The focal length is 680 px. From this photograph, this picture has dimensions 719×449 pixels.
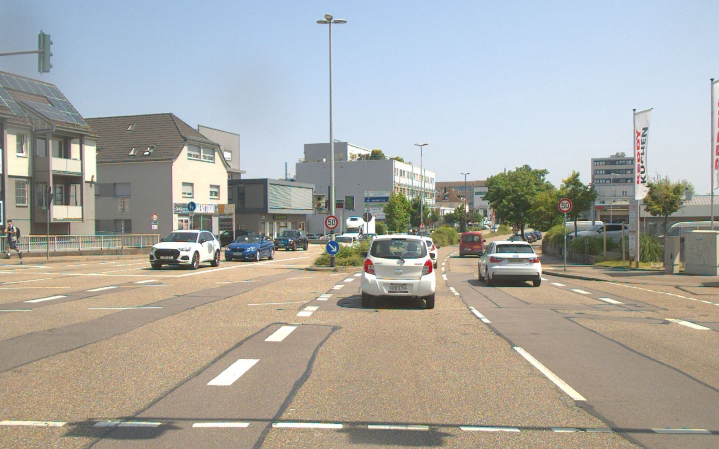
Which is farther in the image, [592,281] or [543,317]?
[592,281]

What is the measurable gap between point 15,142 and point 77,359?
41.7 metres

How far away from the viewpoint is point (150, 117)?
68033mm

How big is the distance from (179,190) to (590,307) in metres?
52.5

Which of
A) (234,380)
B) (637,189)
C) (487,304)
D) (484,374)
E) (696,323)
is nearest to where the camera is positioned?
(234,380)

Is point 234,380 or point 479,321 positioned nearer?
point 234,380

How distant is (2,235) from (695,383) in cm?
4234

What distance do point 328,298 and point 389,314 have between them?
328 centimetres

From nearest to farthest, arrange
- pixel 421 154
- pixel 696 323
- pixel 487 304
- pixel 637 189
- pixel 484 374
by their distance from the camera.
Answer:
pixel 484 374 → pixel 696 323 → pixel 487 304 → pixel 637 189 → pixel 421 154

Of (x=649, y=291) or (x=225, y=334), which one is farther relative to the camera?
(x=649, y=291)

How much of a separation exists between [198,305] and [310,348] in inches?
237

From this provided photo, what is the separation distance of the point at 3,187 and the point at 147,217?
838 inches

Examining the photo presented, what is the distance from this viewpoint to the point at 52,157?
4827 centimetres

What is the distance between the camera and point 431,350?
9291 millimetres

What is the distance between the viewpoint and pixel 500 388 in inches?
280

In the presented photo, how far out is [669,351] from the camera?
9.25 meters

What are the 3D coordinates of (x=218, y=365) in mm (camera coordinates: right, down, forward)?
(-1681, 1591, 8103)

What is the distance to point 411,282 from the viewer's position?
45.4ft

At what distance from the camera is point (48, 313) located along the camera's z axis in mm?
12773

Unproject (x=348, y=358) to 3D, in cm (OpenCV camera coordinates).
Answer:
(-14, 160, 852)

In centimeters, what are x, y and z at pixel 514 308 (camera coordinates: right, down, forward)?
(338, 174, 1476)

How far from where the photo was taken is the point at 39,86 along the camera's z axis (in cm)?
5144

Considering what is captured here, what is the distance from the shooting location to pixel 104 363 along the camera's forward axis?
8139mm
